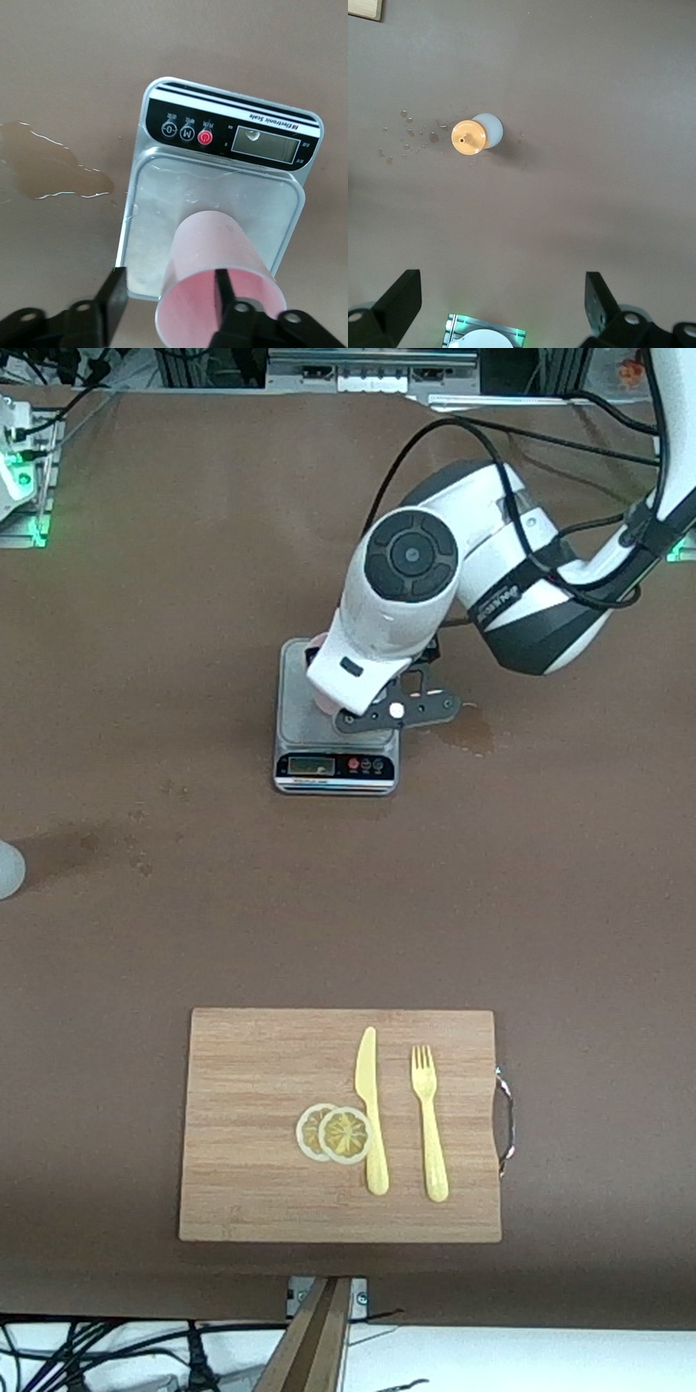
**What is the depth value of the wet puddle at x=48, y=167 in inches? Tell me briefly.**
In camera coordinates, the wet puddle at x=48, y=167 has a depth of 10.1 inches.

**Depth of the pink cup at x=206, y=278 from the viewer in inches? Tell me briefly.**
From the lens, the pink cup at x=206, y=278 is about 8.2 inches away.

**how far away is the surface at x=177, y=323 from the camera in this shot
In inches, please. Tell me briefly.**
In camera coordinates, the surface at x=177, y=323 has a depth of 6.8 inches.

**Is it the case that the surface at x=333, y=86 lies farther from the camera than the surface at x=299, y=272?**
nope

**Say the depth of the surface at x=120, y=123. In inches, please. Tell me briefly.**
Relative to the camera, the surface at x=120, y=123 sits at a depth of 9.5 inches.

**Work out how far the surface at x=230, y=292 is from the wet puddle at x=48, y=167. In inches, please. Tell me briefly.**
distance from the surface at x=230, y=292 to the wet puddle at x=48, y=167 is roughly 7.8 inches

